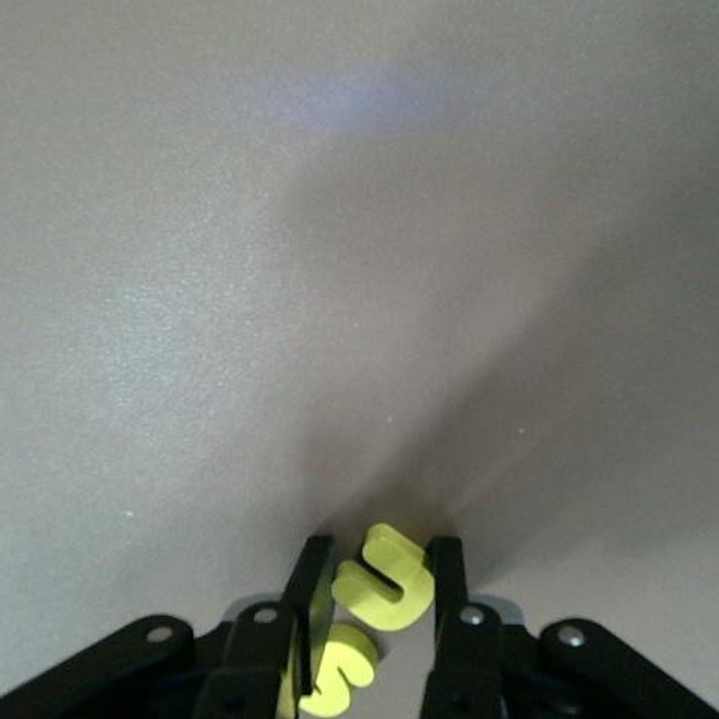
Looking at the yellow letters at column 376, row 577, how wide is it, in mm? The yellow letters at column 376, row 577: about 23 millimetres.
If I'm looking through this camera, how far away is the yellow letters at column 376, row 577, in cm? Roughly 15.6 centimetres from the viewpoint.
